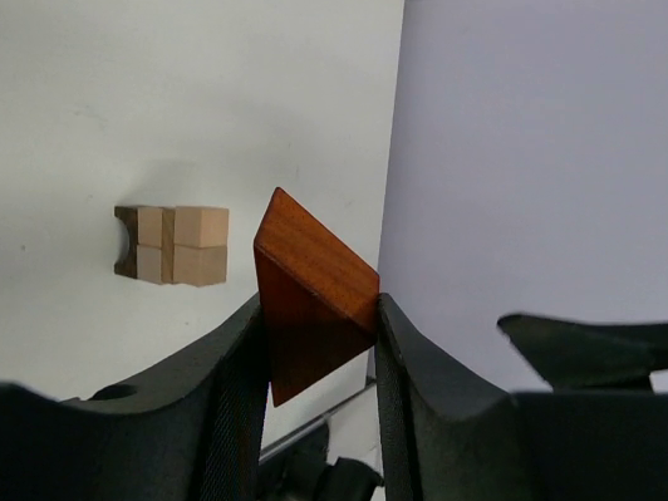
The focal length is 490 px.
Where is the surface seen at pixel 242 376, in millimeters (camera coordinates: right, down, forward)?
(-19, 27, 105)

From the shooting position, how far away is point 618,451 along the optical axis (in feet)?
0.103

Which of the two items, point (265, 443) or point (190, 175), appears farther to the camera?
point (265, 443)

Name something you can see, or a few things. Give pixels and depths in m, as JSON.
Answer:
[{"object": "reddish-brown wedge", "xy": [312, 304], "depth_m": 0.122}]

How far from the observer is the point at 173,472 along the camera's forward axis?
6.6 centimetres

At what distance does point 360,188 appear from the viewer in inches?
30.81

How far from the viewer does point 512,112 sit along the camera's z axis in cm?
78.6

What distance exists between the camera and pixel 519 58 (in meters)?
0.776

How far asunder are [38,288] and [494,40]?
0.747m

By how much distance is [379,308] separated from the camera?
12.6 cm

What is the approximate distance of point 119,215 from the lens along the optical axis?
41.8 centimetres

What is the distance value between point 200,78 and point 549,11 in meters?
0.579

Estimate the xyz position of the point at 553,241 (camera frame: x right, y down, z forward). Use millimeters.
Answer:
(346, -14, 767)

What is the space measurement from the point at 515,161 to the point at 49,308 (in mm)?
683

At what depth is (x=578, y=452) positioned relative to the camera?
0.103 ft

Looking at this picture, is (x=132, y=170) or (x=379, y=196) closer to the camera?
(x=132, y=170)

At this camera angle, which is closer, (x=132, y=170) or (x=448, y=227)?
(x=132, y=170)

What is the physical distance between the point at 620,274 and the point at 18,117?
76.3cm
